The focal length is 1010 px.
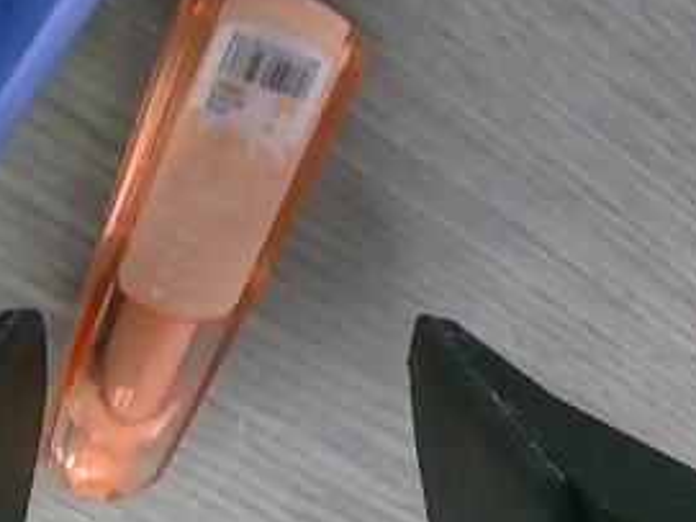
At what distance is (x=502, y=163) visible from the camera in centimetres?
16.3

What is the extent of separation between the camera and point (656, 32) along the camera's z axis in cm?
16.0

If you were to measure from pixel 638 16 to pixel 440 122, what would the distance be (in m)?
0.034

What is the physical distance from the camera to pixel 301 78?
0.140 m

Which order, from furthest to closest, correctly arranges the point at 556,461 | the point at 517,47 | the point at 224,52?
1. the point at 517,47
2. the point at 224,52
3. the point at 556,461

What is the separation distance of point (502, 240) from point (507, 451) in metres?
0.072

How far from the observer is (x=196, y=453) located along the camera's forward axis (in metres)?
0.171

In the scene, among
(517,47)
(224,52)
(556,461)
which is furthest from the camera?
(517,47)

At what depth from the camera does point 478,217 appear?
166mm

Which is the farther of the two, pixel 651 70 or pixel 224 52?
pixel 651 70

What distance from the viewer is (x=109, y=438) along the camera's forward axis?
0.506 ft

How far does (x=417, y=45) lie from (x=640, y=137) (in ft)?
0.134

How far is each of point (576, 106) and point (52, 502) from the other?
10.8cm

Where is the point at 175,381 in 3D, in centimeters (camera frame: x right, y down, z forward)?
(-2.7, 1.8, 15.3)

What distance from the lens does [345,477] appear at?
0.587 feet

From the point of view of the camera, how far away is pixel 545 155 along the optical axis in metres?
0.164

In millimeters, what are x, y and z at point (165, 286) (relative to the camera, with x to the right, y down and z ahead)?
(-27, 4, 145)

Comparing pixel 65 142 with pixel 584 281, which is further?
pixel 584 281

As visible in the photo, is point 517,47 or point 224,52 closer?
point 224,52

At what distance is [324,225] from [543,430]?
0.066 meters

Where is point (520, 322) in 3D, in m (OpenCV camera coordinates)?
(0.029, 0.010, 0.175)

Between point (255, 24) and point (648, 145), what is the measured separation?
70 mm

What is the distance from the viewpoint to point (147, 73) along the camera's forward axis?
0.477 ft
